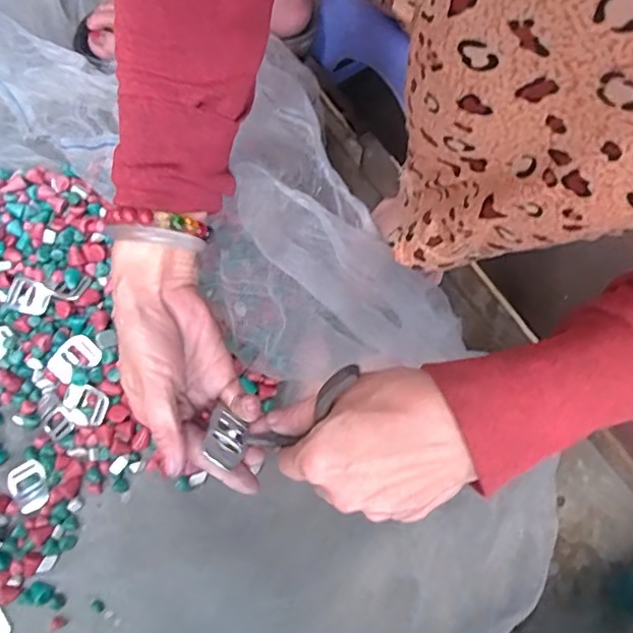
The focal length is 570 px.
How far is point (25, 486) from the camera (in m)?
0.453
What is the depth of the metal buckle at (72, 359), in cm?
45.7
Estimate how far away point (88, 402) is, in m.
0.456
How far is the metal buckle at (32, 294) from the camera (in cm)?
49.0
